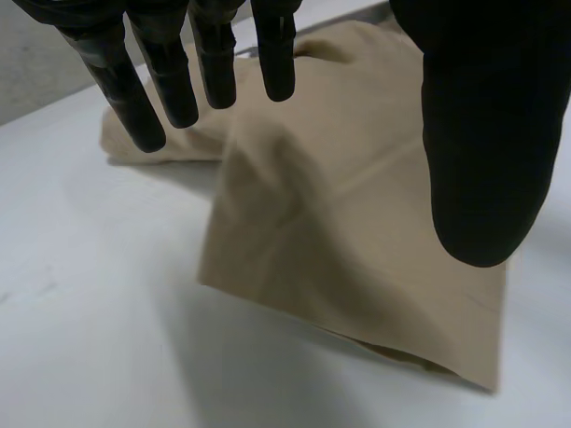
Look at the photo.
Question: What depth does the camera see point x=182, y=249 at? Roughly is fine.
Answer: 26 centimetres

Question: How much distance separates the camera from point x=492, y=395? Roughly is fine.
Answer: 15 centimetres

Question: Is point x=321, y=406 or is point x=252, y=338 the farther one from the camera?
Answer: point x=252, y=338

